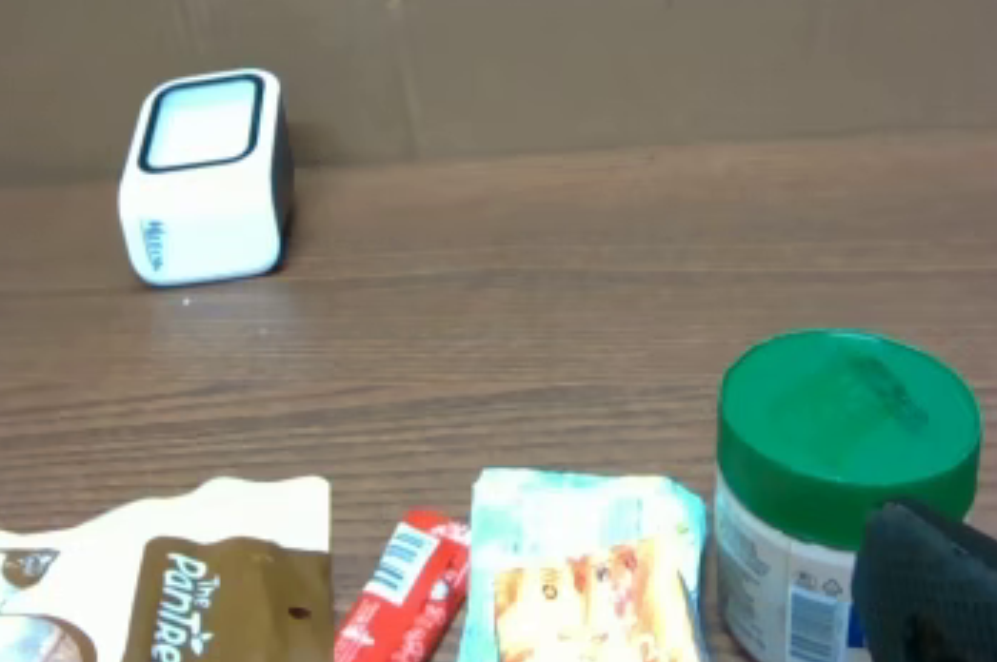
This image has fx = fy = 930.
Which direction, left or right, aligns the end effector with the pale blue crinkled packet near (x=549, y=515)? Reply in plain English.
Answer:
To grasp the pale blue crinkled packet near (x=549, y=515), the jaws have to slide right.
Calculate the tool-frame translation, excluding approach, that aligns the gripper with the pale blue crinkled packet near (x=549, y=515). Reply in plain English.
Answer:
In the gripper frame, pointing the fingers straight at the pale blue crinkled packet near (x=549, y=515) calls for a shift of 43 mm right and 152 mm down.
